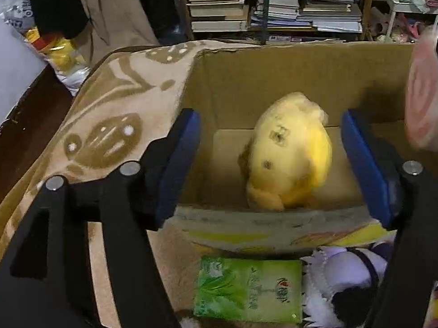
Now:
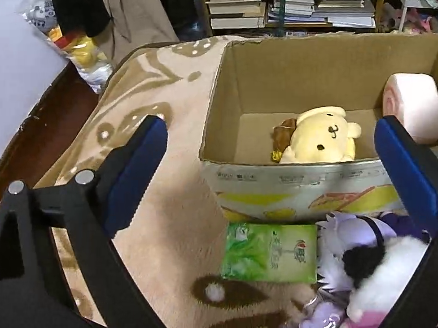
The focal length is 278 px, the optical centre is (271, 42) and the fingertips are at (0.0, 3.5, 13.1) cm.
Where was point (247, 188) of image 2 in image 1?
[217, 227]
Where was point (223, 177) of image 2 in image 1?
[186, 219]
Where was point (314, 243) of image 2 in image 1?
[298, 280]
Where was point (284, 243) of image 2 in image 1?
[264, 281]
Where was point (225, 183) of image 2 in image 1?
[190, 223]
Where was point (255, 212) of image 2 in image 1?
[229, 247]
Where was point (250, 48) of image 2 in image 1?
[224, 57]
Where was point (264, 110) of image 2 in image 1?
[240, 126]
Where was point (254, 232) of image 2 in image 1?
[230, 268]
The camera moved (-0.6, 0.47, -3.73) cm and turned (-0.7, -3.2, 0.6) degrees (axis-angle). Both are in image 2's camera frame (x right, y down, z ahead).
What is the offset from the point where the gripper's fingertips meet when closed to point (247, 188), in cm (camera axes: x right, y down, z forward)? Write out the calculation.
Same point in image 1: (217, 227)
Lens distortion: too large to triangulate
Estimated depth ~ 17.3 cm
Right of the camera ~ -1.6 cm
Down from the camera ~ 10.2 cm
Offset = (right, down, depth) - fingertips = (-1.6, 10.2, 17.3) - (0.0, 3.5, 13.1) = (-1.6, 6.7, 4.2) cm
Is that point where the fingertips would close? no
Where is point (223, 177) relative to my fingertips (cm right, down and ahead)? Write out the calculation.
Same point in image 1: (186, 219)
Lens distortion: too large to triangulate
Estimated depth ~ 16.5 cm
Right of the camera ~ -3.2 cm
Down from the camera ~ 8.9 cm
Offset = (right, down, depth) - fingertips = (-3.2, 8.9, 16.5) - (0.0, 3.5, 13.1) = (-3.2, 5.4, 3.4) cm
Is that point where the fingertips would close? no
